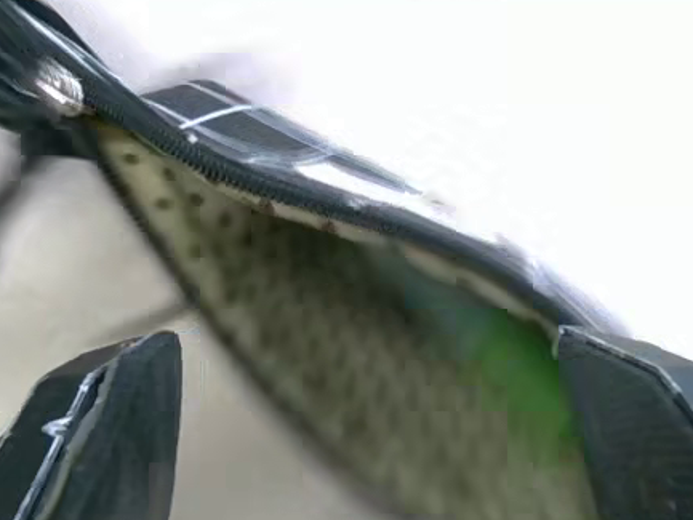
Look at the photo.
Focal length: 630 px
[request] please estimate depth for the spot at pixel (90, 476)
[centimeters]
[reply] about 5.9 centimetres
[request] Of the spot at pixel (368, 381) and the spot at pixel (95, 493), which has the smaller depth?
[reply] the spot at pixel (95, 493)
[request] Distance of the spot at pixel (58, 396) from camera < 10 centimetres? Return a boolean.
[reply] true
[request] Can you see whether the spot at pixel (77, 484) or the spot at pixel (623, 503) is farther from the camera?
[reply] the spot at pixel (623, 503)
[request] At what distance from the camera does the spot at pixel (679, 516) appear in centimeters?
[reply] about 7.0 centimetres
